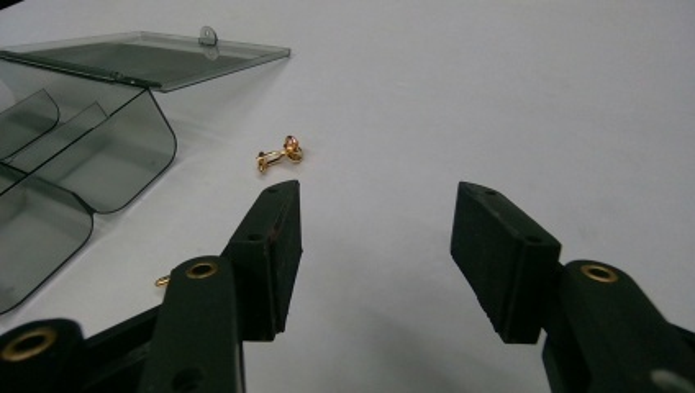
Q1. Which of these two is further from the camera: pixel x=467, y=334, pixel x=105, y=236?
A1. pixel x=105, y=236

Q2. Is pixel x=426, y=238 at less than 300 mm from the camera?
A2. Yes

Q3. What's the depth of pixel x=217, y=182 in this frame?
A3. I'd estimate 193 mm.

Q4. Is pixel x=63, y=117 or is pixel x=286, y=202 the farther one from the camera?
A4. It's pixel x=63, y=117.

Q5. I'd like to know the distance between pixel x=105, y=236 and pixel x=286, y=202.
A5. About 138 mm, straight-line.

